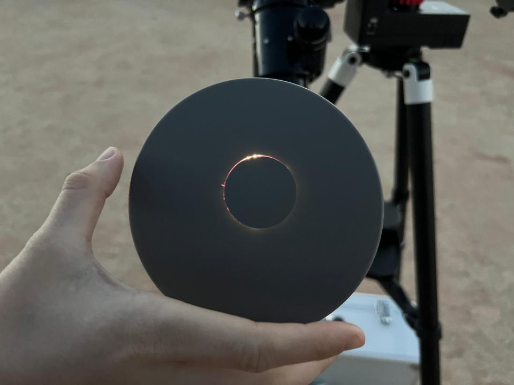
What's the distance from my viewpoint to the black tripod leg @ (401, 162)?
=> 1195 mm
